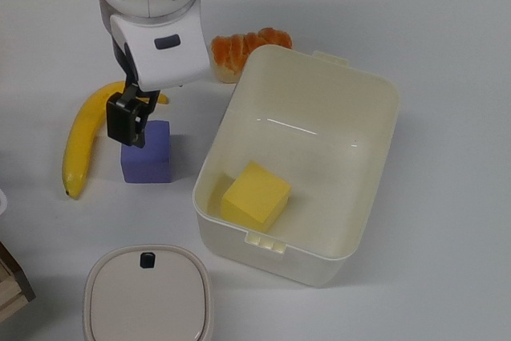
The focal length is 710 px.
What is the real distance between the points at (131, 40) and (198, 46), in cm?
5.6
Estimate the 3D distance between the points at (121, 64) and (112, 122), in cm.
6.0
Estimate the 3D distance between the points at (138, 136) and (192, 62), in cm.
17.9
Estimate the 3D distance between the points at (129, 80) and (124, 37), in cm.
9.5
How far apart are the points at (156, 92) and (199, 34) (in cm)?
12.6
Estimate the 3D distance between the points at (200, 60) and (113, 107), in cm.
12.6
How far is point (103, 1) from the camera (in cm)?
60.6
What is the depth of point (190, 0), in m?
0.602
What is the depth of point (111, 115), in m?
0.699
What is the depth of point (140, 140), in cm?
76.3
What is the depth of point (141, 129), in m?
0.740
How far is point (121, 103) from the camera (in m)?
0.685
